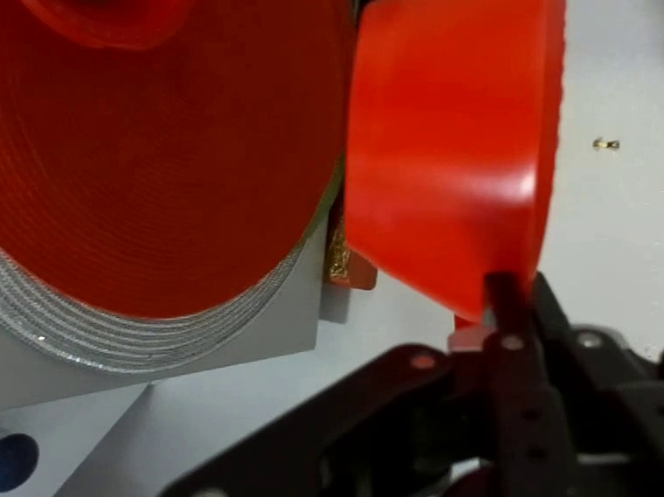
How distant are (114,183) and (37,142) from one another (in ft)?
0.195

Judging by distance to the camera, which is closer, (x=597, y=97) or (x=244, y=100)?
(x=244, y=100)

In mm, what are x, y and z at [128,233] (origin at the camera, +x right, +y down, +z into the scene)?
(-144, -11, 478)

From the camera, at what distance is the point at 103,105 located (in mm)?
448

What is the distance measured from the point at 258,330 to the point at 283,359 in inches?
7.12

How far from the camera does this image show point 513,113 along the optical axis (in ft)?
0.490

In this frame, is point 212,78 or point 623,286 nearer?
point 212,78

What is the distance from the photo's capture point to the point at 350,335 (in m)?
0.739

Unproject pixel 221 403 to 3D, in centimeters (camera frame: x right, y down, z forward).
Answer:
(-13.8, 19.7, 84.2)

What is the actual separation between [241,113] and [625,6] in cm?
37.2

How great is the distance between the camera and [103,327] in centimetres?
47.9

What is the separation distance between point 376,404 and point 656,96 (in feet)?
1.829

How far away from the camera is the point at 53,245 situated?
43.7 centimetres

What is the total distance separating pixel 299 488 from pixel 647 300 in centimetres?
54.3

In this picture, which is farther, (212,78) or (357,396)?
(212,78)

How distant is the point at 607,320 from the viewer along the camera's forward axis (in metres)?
0.571

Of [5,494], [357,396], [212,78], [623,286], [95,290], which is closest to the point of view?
[357,396]

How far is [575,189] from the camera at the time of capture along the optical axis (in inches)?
23.38

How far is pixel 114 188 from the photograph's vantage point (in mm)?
465

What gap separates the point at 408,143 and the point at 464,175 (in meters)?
0.021

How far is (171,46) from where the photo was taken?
1.582 ft

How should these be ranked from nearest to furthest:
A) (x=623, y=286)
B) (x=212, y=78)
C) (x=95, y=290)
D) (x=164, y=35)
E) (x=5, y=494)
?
(x=164, y=35) < (x=95, y=290) < (x=212, y=78) < (x=623, y=286) < (x=5, y=494)

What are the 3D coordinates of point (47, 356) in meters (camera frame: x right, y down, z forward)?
(-0.190, 0.073, 0.460)
